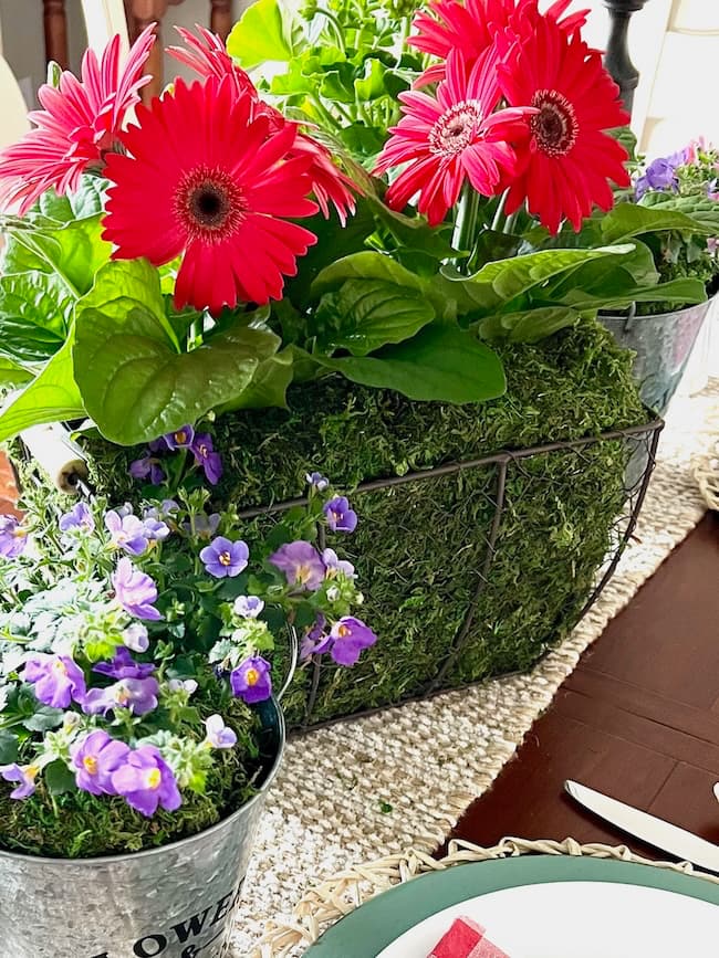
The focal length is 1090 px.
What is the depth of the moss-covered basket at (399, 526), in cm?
61.3
